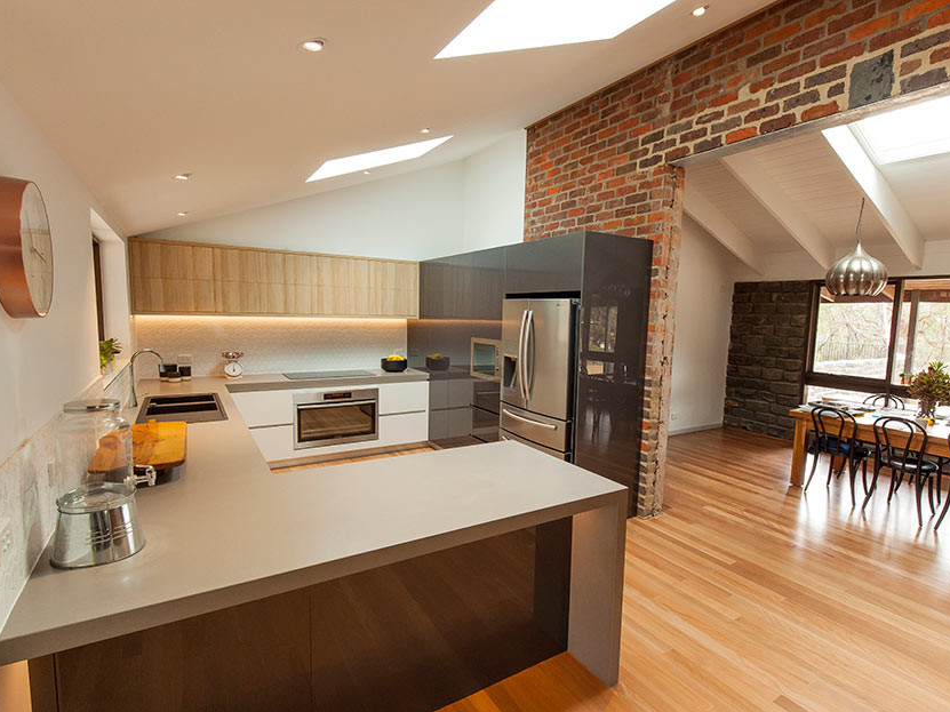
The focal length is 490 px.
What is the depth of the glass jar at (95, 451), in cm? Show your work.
Edge pixels: (95, 398), (95, 483)
Real size ≈ 28.1 cm
Size in the image = 483 − 398 = 85 px
Depth = focal length × real size / size in the image = 490 × 28.1 / 85 = 162.0 cm
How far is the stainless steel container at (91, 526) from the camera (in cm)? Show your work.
Edge pixels: (51, 544), (145, 544)
Real size ≈ 24.7 cm
Size in the image = 145 − 51 = 94 px
Depth = focal length × real size / size in the image = 490 × 24.7 / 94 = 128.8 cm
